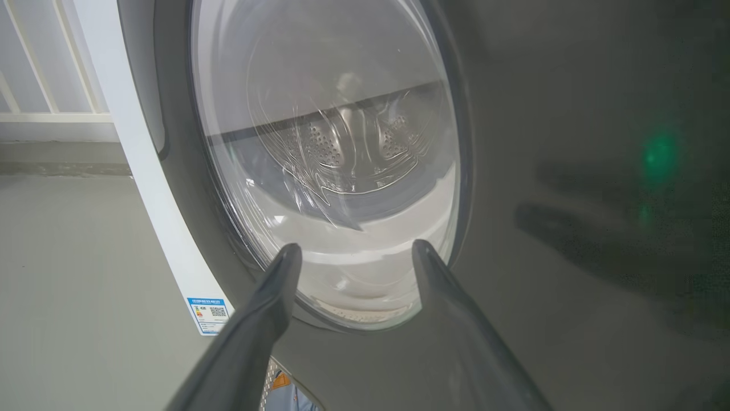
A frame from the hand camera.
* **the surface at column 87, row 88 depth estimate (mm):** 1006
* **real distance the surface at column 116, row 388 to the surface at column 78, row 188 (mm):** 927
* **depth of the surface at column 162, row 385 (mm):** 485
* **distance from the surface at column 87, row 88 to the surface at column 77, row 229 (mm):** 569
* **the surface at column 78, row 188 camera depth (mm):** 1024
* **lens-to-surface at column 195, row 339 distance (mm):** 562
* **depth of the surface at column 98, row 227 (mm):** 842
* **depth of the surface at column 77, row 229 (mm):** 821
